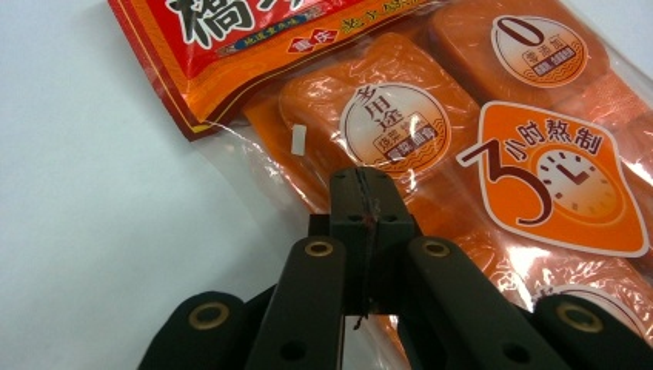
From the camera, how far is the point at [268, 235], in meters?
0.106 meters

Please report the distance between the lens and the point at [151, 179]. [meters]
0.124 meters

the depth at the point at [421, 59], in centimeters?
12.7 centimeters

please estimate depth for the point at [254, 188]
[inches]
4.3 inches

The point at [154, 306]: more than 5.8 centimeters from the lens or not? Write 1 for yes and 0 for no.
1

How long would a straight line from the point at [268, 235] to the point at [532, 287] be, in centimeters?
7.9 centimeters

